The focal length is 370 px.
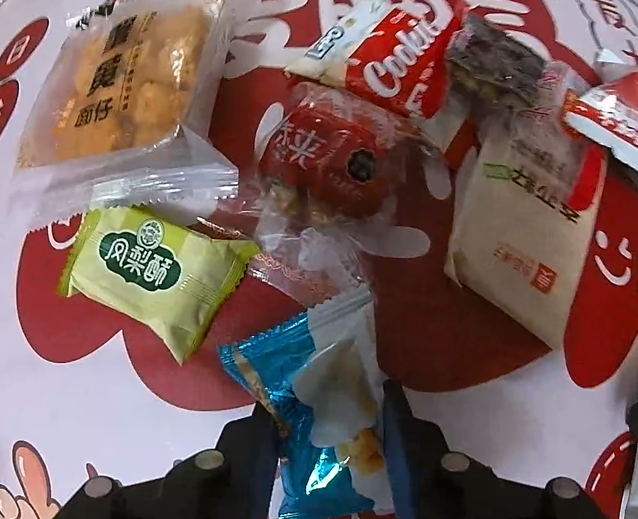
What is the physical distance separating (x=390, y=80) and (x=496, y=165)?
53mm

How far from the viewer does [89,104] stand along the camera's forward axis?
4.58 inches

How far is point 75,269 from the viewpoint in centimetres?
12.3

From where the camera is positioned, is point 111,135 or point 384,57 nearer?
point 111,135

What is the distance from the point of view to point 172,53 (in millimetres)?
117

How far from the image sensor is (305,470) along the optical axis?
3.84 inches

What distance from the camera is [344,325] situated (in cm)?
10.5

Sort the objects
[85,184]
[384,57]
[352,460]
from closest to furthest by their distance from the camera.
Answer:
[352,460] → [85,184] → [384,57]

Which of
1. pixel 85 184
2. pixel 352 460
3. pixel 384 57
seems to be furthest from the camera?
pixel 384 57

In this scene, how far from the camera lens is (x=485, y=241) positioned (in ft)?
0.400

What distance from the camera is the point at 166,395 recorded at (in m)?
0.127

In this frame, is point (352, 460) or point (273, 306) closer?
point (352, 460)

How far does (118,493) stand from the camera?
59 mm

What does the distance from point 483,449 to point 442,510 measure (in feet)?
0.248

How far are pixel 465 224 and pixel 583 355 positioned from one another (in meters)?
0.079

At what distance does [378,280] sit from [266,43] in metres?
0.126

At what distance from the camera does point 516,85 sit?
12.1 cm

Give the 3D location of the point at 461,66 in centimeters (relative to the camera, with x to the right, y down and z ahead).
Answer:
(5.3, -7.4, 12.1)

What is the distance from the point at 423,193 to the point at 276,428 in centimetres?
10.0

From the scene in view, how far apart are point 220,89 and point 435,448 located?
16.2 cm

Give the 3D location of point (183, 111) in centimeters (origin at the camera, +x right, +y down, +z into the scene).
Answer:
(-4.5, -5.1, 11.3)

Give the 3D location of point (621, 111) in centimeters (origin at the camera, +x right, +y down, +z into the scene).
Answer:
(11.9, -6.3, 10.4)
